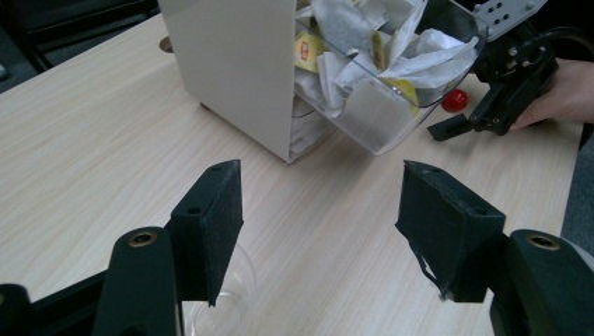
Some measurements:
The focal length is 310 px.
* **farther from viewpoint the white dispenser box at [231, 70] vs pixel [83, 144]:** pixel [83, 144]
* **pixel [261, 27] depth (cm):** 20.5
